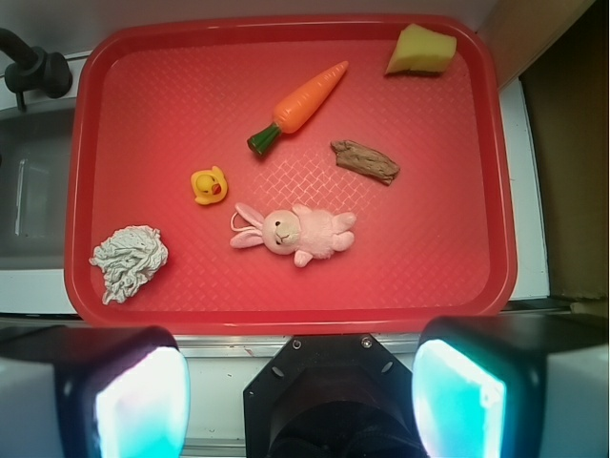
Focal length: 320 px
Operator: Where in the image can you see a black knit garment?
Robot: I can't answer that: there isn't a black knit garment in the photo.
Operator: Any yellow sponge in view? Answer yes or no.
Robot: yes
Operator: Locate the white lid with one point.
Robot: This photo doesn't show any white lid.
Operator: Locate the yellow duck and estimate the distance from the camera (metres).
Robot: (208, 184), 0.28m
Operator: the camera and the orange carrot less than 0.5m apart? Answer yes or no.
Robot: yes
